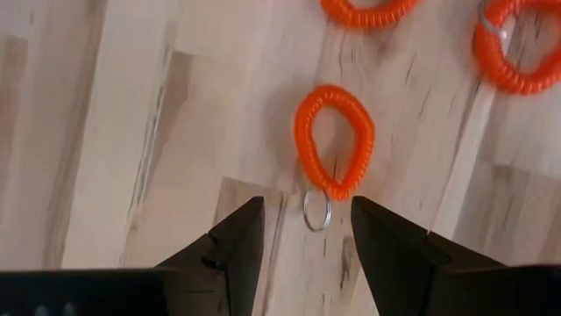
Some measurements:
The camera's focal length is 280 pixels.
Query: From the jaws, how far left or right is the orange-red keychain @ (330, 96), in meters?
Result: right: 0.012 meters
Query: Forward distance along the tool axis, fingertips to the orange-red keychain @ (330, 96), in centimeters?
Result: 5.4 centimeters
